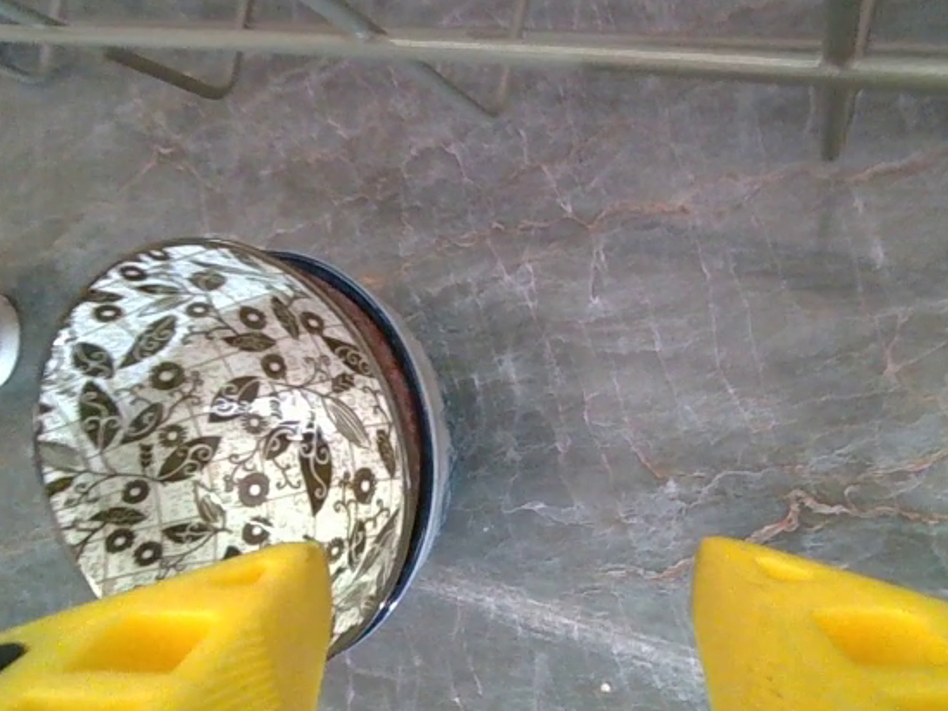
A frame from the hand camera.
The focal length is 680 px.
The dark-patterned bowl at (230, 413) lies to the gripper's left.
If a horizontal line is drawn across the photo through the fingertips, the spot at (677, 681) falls below it.
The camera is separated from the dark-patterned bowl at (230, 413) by 218 millimeters.
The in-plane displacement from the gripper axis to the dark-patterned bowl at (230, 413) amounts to 90 millimeters to the left and 51 millimeters down.
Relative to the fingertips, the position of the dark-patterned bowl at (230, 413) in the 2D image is higher.
